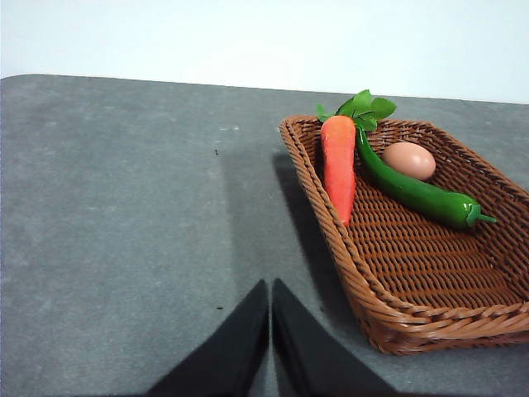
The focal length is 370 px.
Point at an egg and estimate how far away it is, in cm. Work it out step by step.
Location: (408, 160)
Opposite edges: (384, 150), (435, 168)
Apparent span = sqrt((435 - 384)^2 + (168 - 150)^2) = 54 px
Physical span: about 5.8 cm
Distance from the camera = focal length * physical span / apparent span = 370 * 5.8 / 54 = 39.7 cm
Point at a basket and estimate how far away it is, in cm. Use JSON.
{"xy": [430, 264], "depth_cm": 31.8}
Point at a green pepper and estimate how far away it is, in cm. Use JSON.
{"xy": [413, 192], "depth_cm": 37.4}
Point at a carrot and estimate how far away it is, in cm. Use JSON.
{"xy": [340, 165], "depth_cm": 35.7}
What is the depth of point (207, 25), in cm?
66.2
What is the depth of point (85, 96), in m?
0.606
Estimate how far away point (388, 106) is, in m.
0.429
